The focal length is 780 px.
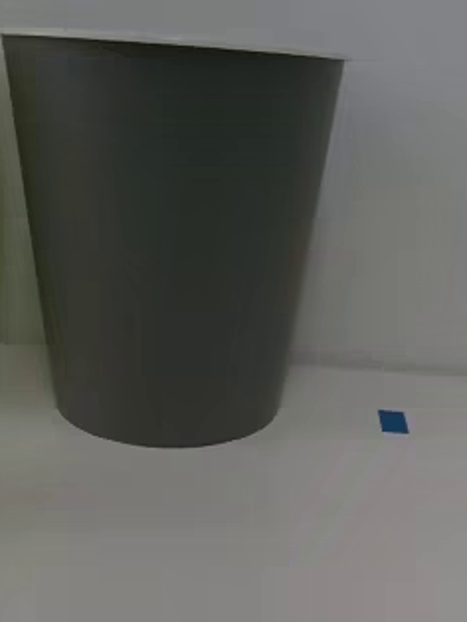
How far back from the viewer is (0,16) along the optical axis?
1.881ft

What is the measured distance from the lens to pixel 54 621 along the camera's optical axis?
1.040 feet

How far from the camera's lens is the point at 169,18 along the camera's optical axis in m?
0.569

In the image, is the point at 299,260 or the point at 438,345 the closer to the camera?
the point at 299,260

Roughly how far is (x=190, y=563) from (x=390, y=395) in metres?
0.274

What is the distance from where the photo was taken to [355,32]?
569 mm

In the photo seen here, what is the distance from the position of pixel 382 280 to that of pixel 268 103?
0.802ft

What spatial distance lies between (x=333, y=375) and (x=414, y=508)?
20.4 centimetres

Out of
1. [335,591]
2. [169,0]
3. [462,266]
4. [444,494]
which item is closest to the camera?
[335,591]

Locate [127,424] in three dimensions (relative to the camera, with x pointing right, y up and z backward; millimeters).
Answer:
(-65, -71, -477)

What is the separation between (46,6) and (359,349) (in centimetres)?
33.8

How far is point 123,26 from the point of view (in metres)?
0.572

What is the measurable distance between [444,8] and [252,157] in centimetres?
22.7

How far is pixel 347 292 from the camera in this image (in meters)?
0.629

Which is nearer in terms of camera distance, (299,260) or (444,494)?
(444,494)

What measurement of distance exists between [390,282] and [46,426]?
11.50 inches

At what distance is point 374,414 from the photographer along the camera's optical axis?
1.806 ft

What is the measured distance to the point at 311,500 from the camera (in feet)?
1.407

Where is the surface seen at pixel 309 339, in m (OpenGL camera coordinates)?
(0.063, -0.025, -0.643)

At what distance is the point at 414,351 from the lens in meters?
0.642

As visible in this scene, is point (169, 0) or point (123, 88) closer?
point (123, 88)

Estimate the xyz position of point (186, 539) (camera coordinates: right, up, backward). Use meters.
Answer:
(-0.024, -0.116, -0.383)

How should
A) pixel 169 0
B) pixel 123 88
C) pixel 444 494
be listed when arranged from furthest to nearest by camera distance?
1. pixel 169 0
2. pixel 444 494
3. pixel 123 88
